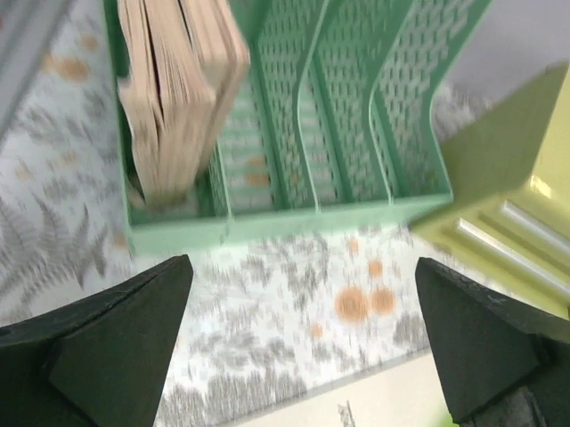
The straight-line distance between the spot at (314, 340) and the tan book located at (176, 98) is 28.6 cm.
In terms of distance to the camera, between the spot at (75, 213) and the tan book located at (176, 98) the larger belongs to the spot at (75, 213).
Measured point to point, the spot at (450, 143) and the spot at (35, 312) are 49.6 cm apart.
